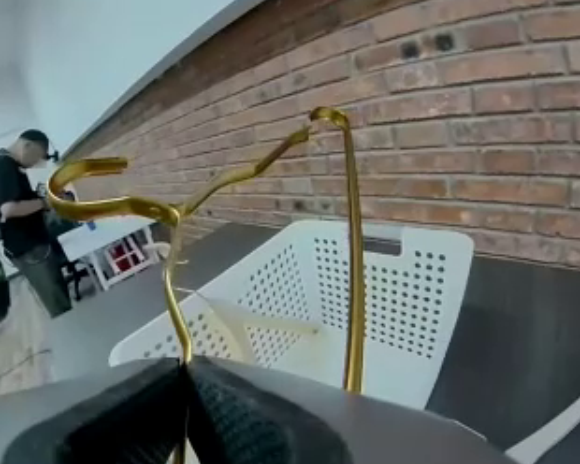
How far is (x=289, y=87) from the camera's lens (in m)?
0.747

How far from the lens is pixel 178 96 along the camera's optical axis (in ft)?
3.361

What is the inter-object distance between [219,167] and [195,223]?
0.424 meters

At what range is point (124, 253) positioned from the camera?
1.431m

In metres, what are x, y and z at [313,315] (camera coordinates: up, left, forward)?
(-0.150, -0.046, 0.527)

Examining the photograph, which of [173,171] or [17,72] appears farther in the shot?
[17,72]

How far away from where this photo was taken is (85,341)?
552 millimetres

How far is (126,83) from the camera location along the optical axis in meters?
0.967

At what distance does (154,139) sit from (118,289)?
0.867m

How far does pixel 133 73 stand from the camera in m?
0.909

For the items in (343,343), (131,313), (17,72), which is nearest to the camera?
(343,343)

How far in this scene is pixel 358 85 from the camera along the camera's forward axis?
0.647 metres

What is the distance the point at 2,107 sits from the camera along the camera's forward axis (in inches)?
87.25

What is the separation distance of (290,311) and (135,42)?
1.060m

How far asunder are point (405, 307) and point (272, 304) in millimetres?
192

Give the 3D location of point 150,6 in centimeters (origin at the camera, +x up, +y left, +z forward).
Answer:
(74.6, 39.2, 68.4)

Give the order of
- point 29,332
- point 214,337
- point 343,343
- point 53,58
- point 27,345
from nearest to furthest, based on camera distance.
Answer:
point 214,337, point 343,343, point 53,58, point 27,345, point 29,332

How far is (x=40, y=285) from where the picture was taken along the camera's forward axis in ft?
3.850

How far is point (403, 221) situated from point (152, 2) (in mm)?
988

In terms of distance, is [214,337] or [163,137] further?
[163,137]

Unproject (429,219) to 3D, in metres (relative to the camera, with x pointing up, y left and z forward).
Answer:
(0.026, -0.332, 0.696)

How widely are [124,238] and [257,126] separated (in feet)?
3.581

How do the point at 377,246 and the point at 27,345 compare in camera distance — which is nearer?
the point at 377,246
